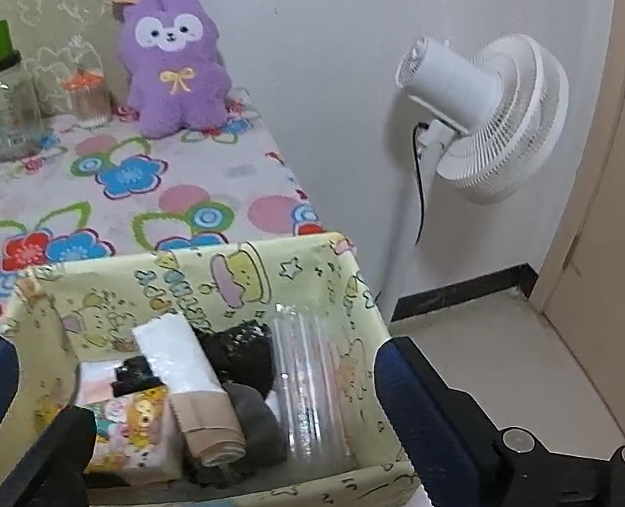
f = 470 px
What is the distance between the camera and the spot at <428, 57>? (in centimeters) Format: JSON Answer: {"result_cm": 62.7}
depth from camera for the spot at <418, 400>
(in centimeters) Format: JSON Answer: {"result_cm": 10.0}
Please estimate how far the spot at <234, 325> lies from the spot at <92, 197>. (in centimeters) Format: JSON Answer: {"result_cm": 27.4}
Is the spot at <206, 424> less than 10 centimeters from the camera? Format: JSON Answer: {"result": false}
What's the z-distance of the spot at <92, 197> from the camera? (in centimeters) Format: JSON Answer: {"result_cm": 46.6}
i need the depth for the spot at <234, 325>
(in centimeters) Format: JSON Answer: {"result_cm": 29.7}
